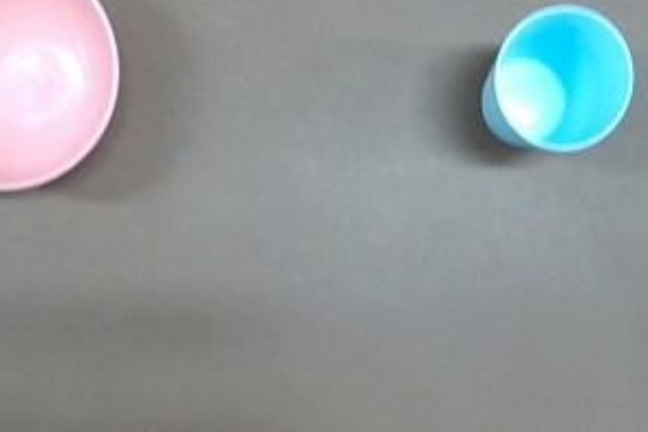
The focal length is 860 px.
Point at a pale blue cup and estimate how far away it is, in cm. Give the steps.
Position in the image: (556, 95)
Edge pixels: (558, 7), (558, 150)
Span in pixels = 150 - 7 = 143 px
Real span ≈ 8.4 cm
Distance = focal length * real span / span in pixels = 860 * 8.4 / 143 = 50.5 cm
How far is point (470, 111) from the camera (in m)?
0.541
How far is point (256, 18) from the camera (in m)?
0.528
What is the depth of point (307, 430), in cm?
55.9
